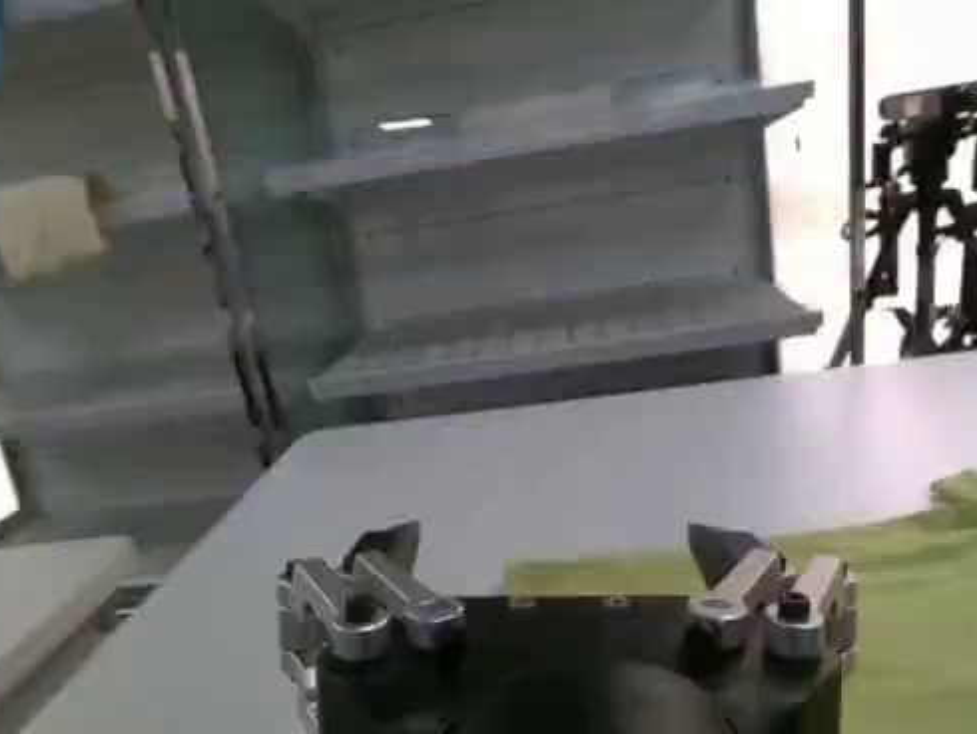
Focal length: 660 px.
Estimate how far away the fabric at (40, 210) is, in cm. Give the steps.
True span ~ 15.2 cm
Endpoints: (30, 180), (59, 267)
Apparent span = sqrt((59 - 30)**2 + (267 - 180)**2) = 92 px
Distance = focal length * true span / apparent span = 660 * 15.2 / 92 = 109.0 cm
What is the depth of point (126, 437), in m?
1.624
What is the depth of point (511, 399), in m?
1.493
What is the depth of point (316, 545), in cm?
50.0
